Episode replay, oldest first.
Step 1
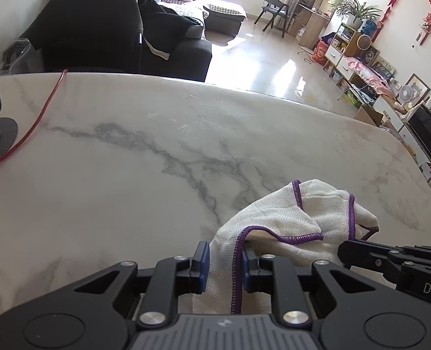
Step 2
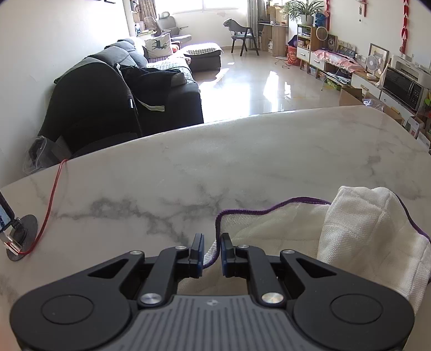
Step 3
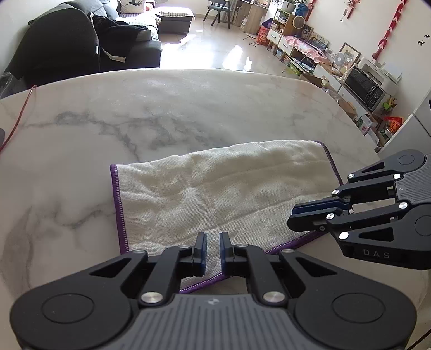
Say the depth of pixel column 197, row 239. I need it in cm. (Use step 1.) 19.9 cm.
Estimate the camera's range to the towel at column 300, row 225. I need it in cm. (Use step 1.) 17.2 cm.
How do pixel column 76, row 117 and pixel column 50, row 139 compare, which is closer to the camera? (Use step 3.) Pixel column 50, row 139.
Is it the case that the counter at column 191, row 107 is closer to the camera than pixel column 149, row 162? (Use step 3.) No.
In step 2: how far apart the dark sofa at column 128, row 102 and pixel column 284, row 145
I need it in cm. 64.6 cm.
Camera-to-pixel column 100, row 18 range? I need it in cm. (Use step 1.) 70.5 cm.
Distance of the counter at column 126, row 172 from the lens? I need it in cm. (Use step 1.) 22.3 cm.
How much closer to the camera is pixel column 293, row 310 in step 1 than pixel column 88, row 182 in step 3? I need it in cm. 13.7 cm.
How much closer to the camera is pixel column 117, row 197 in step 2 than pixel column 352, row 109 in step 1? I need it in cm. 219.1 cm.
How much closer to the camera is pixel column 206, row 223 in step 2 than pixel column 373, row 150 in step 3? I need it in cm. 17.9 cm.
